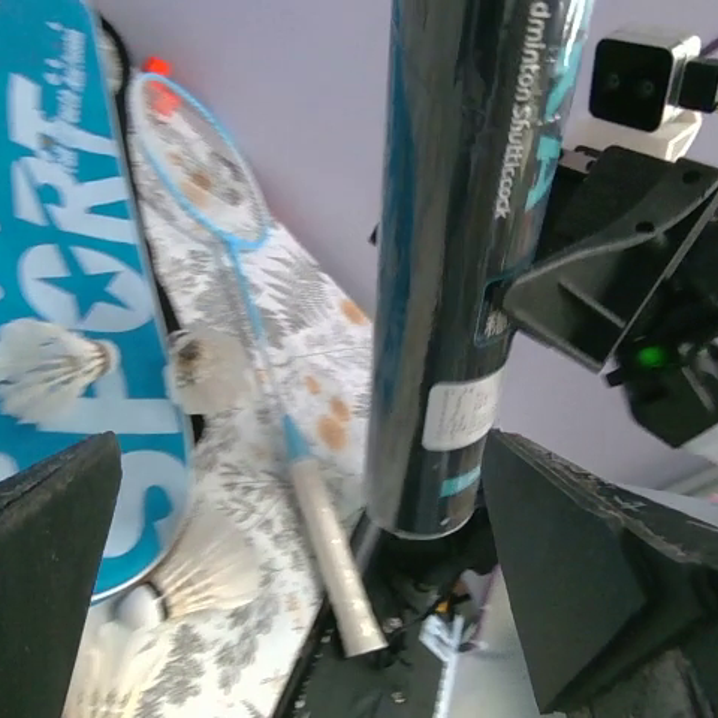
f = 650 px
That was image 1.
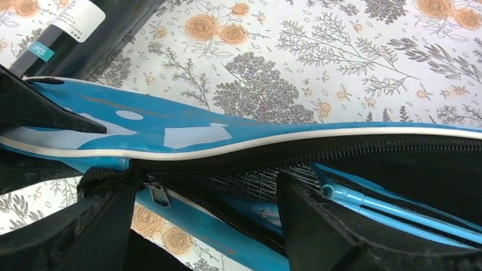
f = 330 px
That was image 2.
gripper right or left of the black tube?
right
